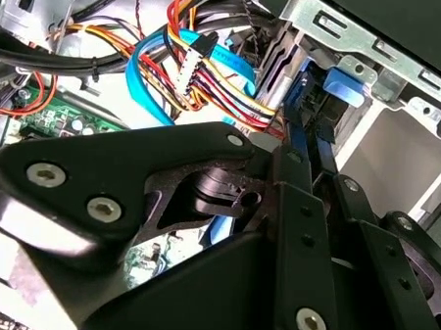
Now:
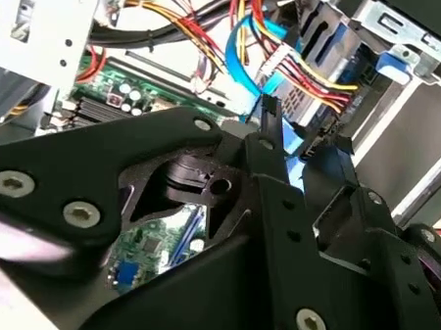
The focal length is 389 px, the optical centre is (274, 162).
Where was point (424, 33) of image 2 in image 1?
[376, 39]
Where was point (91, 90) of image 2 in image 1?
[43, 126]
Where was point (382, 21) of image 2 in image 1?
[319, 21]
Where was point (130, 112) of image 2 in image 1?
hidden
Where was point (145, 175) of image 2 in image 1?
on the gripper
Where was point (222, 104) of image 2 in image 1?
hidden
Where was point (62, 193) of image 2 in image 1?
on the gripper
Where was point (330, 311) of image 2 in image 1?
on the gripper
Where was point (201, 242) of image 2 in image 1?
hidden
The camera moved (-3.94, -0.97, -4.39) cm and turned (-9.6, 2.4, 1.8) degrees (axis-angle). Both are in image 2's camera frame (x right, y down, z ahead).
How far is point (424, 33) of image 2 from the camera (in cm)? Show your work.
Match in image 1: (376, 39)
Lens distortion: small
With the camera's turn undone = (376, 39) rotated by (9.6, -2.4, -1.8) degrees = (360, -39)
Parallax in y = -39 - 33 = -72 px
Pixels from centre = -39 - 162 = -201 px
Depth = (focal length · move down - pixels from centre · move ahead) / parallax = (389 · (-0.97) - (-201) · (-4.39)) / (-72) = (-377.33 - 882.39) / (-72) = -1259.72 / (-72) = 17.5 cm
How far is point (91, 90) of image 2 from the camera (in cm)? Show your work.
Match in image 1: (43, 126)
Lens distortion: small
With the camera's turn undone = (43, 126) rotated by (9.6, -2.4, -1.8) degrees = (11, 65)
Parallax in x = 11 - 91 = -80 px
Pixels from centre = 11 - 274 = -263 px
Depth = (focal length · move right - pixels from centre · move ahead) / parallax = (389 · (-3.94) - (-263) · (-4.39)) / (-80) = (-1532.66 - 1154.57) / (-80) = -2687.23 / (-80) = 33.6 cm
